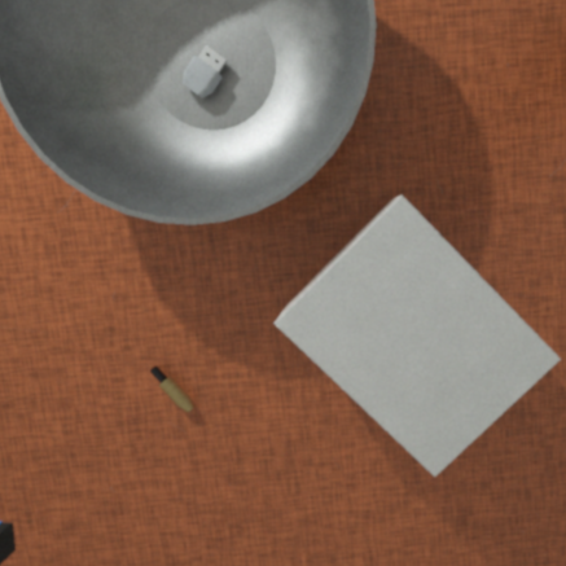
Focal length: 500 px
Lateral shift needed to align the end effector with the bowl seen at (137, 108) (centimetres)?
left 12 cm
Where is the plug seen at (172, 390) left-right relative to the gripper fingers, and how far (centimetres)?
left 11 cm
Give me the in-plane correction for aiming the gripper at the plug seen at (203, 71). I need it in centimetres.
left 8 cm / up 14 cm
